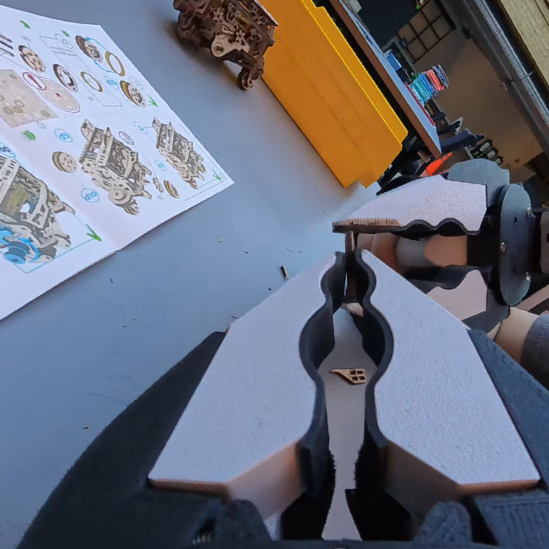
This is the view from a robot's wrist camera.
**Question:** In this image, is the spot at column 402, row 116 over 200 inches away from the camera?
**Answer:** No

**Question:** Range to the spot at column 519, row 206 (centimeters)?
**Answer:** Around 22.1 centimeters

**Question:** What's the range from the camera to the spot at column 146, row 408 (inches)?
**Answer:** Around 3.3 inches

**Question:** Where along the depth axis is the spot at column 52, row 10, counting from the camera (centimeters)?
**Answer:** Around 30.9 centimeters

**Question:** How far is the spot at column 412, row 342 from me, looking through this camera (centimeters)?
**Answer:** Around 8.7 centimeters

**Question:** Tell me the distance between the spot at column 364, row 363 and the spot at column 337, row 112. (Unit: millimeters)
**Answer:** Around 353 millimeters

